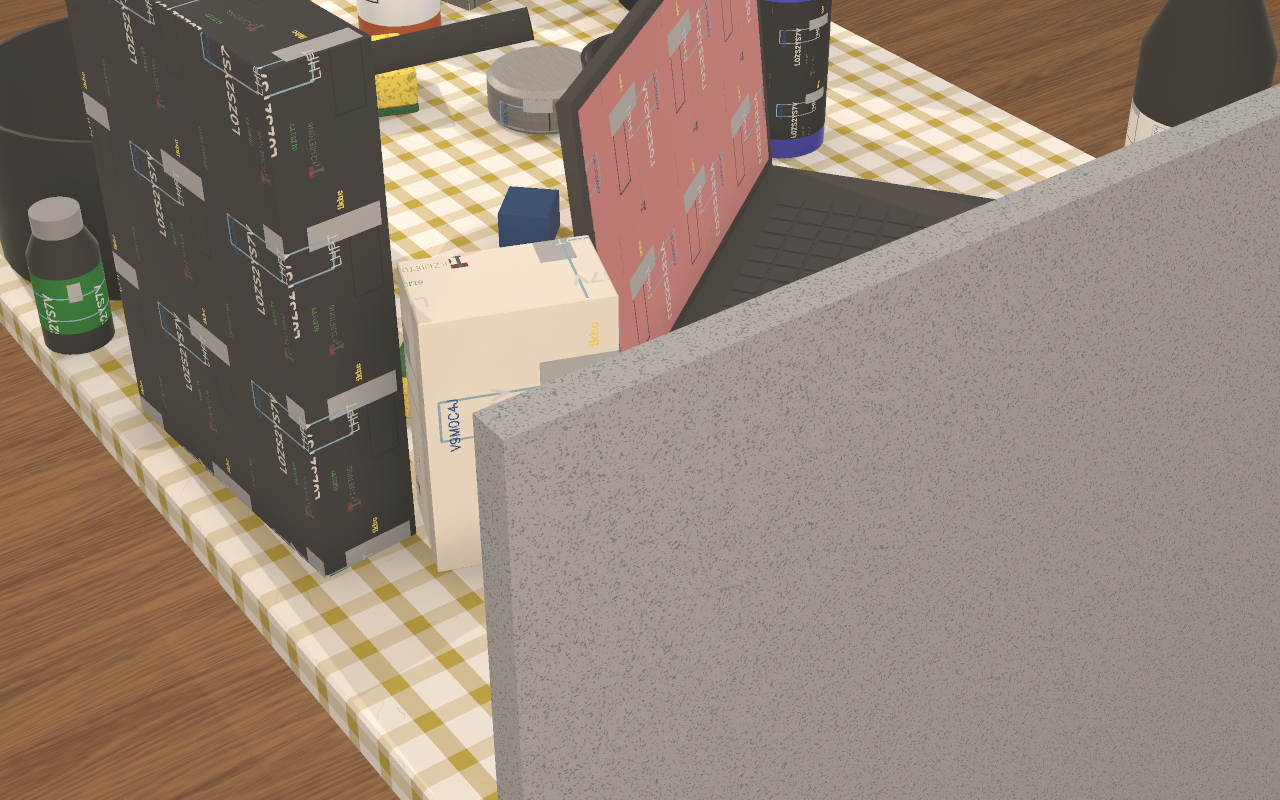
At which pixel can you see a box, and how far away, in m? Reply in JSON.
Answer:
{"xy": [256, 255], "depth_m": 0.919}

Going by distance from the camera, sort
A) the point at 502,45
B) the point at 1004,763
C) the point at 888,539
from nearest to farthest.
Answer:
the point at 888,539 → the point at 1004,763 → the point at 502,45

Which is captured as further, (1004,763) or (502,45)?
(502,45)

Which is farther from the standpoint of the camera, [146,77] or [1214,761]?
[1214,761]

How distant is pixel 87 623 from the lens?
205.1cm

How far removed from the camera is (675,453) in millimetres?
716

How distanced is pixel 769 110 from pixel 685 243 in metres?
0.225

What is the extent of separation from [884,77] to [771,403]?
0.809 meters

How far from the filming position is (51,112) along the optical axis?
4.365 ft

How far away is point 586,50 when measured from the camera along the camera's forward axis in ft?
4.157

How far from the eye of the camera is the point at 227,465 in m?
1.058

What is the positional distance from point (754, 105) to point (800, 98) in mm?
75

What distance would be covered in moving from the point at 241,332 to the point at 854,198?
500 mm

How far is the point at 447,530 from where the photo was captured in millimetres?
999

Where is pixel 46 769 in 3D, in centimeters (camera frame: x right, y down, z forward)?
(-58.0, 36.1, 187.9)

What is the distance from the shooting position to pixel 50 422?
7.702ft

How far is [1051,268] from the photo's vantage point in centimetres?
80.5

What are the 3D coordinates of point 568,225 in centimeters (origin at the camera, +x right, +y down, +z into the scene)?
(-4.9, -11.9, 130.8)

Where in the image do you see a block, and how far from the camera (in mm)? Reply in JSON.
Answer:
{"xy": [528, 216], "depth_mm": 1263}
